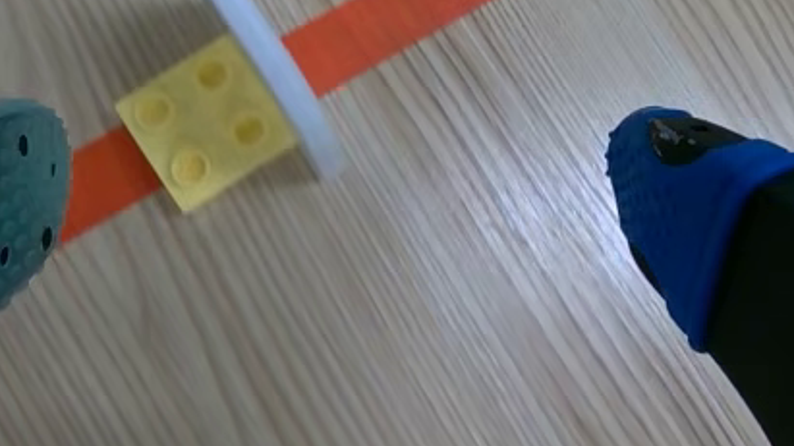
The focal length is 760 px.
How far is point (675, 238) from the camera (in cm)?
10.3
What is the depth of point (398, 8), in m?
0.217
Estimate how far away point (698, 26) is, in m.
0.229
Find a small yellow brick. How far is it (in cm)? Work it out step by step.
Position in the image: (207, 122)
Endpoints: (171, 67), (241, 179)
Size in pixels = sqrt((241 - 171)**2 + (179 - 67)**2) = 132 px
True size ~ 3.2 cm
Distance = focal length * true size / size in pixels = 760 * 3.2 / 132 = 18.4 cm
